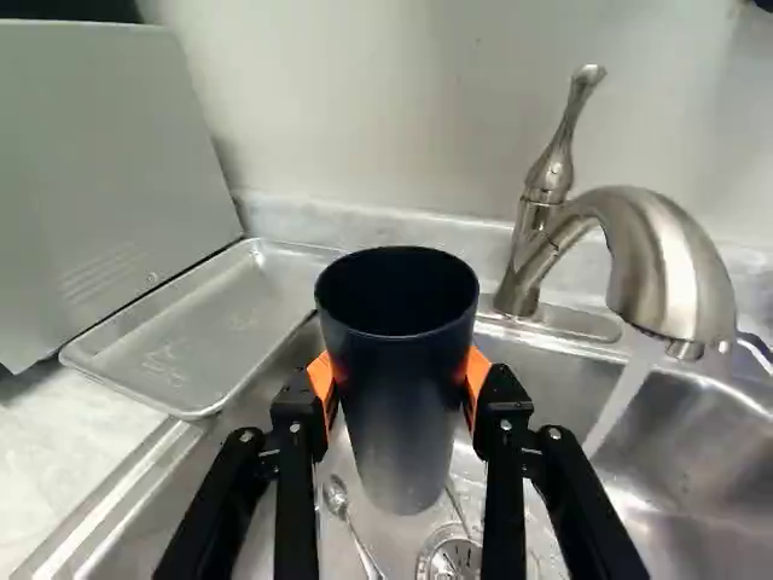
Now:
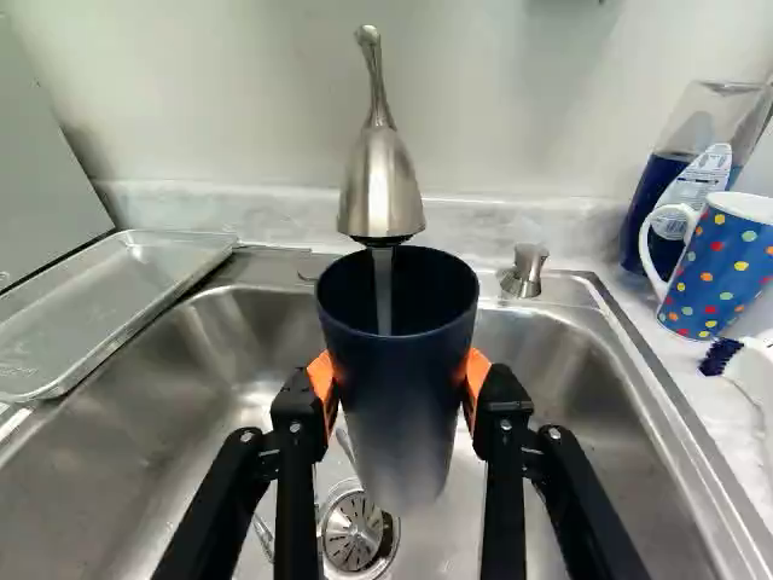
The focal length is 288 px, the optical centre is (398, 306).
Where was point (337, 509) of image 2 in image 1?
[439, 553]
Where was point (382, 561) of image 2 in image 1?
out of view
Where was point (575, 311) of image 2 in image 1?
[749, 385]
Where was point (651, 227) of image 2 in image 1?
out of view
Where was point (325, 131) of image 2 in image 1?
[467, 158]
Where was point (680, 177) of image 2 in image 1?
out of view
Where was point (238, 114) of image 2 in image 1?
[381, 137]
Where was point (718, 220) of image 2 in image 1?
out of view
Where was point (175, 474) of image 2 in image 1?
hidden
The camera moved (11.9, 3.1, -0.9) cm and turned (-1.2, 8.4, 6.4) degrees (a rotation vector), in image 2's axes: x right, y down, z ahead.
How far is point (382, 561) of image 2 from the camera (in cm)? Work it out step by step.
Same point in image 1: out of view, so can't triangulate
Estimated depth ≈ 34.5 cm
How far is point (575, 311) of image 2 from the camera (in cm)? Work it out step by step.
Same point in image 1: (749, 385)
Lens distortion: too large to triangulate
Estimated depth ≈ 36.4 cm
